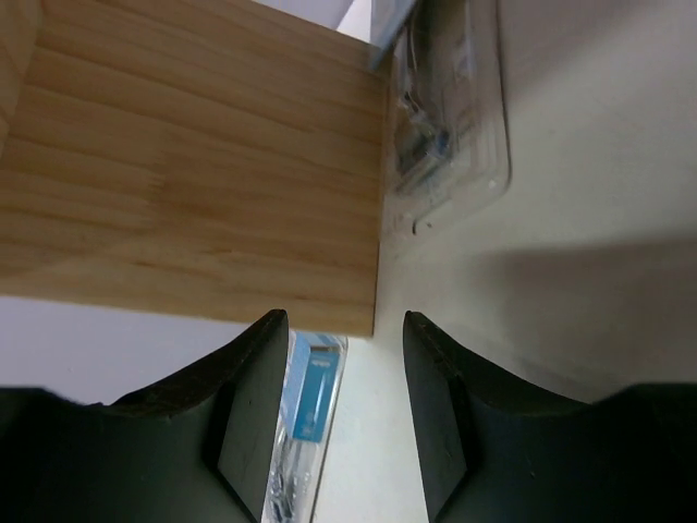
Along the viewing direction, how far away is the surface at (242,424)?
0.088 m

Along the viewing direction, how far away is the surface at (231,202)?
0.237 m

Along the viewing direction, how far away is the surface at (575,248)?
0.125 m

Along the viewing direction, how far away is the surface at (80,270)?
0.206 m

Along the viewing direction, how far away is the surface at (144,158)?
0.220 m

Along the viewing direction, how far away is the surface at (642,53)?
0.115 m

